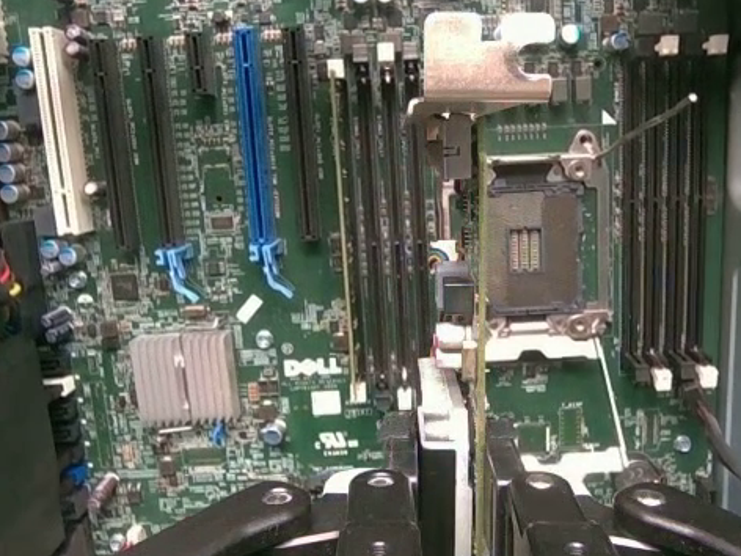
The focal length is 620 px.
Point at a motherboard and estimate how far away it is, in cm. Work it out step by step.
Position in the image: (273, 244)
Opposite edges: (40, 243), (723, 170)
Size in the image = √((723 - 40)² + (243 - 170)²) = 687 px
Real size ≈ 30.5 cm
Depth = focal length · real size / size in the image = 620 · 30.5 / 687 = 27.5 cm
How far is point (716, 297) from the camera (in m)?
0.283
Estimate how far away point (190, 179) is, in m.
0.273
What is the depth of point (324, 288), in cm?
28.2
